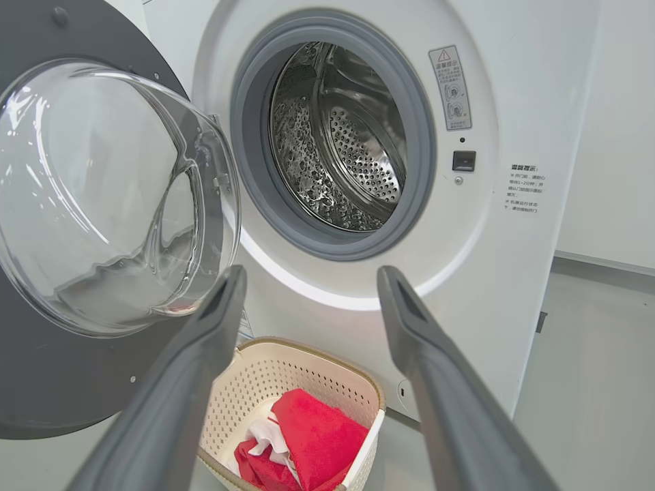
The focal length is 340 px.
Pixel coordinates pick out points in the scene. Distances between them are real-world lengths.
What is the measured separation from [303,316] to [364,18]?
0.398 meters

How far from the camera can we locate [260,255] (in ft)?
1.748

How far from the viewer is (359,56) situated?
34.4cm

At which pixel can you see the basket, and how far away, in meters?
(299, 362), 0.531 meters

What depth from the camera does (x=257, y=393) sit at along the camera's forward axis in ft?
1.803

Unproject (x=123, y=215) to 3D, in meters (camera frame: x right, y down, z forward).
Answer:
(-0.172, -0.026, 0.266)

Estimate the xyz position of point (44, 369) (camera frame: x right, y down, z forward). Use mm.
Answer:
(-213, 93, 222)

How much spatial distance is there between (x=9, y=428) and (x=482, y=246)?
0.423 metres

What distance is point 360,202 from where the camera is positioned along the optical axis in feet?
1.418

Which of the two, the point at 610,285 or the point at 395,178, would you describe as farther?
the point at 610,285

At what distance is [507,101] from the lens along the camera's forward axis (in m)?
0.287

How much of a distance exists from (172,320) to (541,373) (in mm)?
616

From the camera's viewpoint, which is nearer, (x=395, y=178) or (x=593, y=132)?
(x=395, y=178)

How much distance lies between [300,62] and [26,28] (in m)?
0.250

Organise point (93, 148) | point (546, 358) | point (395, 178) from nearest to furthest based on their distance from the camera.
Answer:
point (93, 148)
point (395, 178)
point (546, 358)

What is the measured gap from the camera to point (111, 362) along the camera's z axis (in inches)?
10.72

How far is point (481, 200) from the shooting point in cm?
33.6

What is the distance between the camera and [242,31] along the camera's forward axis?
376 millimetres

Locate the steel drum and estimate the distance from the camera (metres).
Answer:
(340, 137), 0.416 metres
